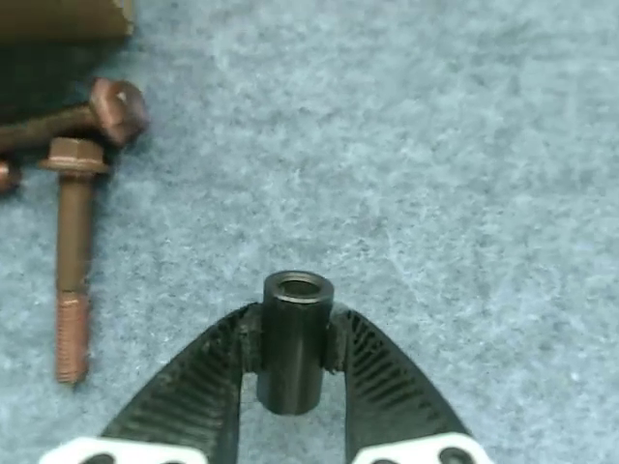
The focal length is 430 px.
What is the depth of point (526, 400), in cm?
14.1
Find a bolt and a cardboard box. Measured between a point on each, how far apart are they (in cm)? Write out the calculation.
Bolt: pixel (75, 159), depth ≈ 12.6 cm
Cardboard box: pixel (26, 19), depth ≈ 12.2 cm
Difference in the image plane ≈ 4.1 cm
Depth difference = 12.6 - 12.2 = 0.4 cm
Total distance = √(difference in the image plane² + depth difference²) = √(4.1² + 0.4²) = 4.1 cm
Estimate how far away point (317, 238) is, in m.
0.140
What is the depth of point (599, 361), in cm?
14.0
